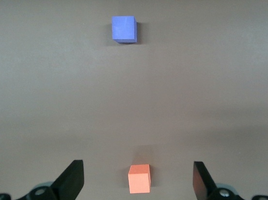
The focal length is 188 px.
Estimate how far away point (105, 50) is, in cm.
56.9
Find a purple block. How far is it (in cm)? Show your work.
Position in the image: (125, 29)
Opposite edges: (124, 16), (124, 43)
Span in the image = 43 - 16 = 27 px
Real span ~ 7.2 cm
Distance from the camera = focal length * real span / span in the image = 188 * 7.2 / 27 = 50.1 cm
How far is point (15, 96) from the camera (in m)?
0.595
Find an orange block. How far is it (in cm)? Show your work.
Position in the image: (140, 178)
Opposite edges: (138, 164), (140, 192)
Span in the image = sqrt((140 - 138)**2 + (192 - 164)**2) = 28 px
Real span ~ 8.4 cm
Distance from the camera = focal length * real span / span in the image = 188 * 8.4 / 28 = 56.4 cm
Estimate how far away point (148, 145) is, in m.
0.607
